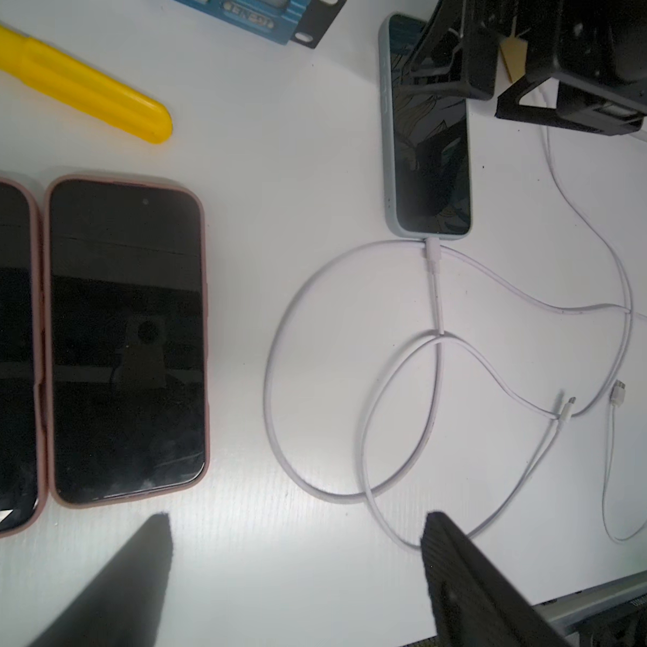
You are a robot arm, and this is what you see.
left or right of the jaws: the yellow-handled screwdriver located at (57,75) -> left
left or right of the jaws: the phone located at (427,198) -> right
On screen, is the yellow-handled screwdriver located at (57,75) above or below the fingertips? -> above
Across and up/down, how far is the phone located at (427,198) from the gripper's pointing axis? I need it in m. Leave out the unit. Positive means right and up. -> (0.097, 0.044)
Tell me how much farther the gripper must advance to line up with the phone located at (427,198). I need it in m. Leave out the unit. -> 0.210
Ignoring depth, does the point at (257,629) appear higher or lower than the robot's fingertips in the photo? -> lower
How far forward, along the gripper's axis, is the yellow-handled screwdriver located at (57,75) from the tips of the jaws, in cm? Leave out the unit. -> 13.6
